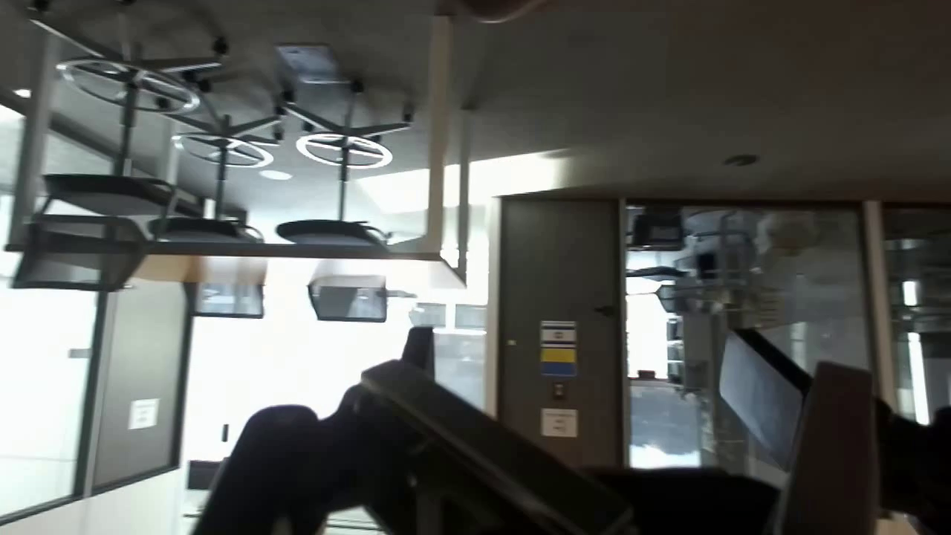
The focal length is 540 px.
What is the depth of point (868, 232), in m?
4.753
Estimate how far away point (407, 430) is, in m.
0.103
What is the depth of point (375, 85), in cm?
290.2
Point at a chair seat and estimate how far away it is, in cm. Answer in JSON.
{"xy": [331, 232], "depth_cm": 272.1}
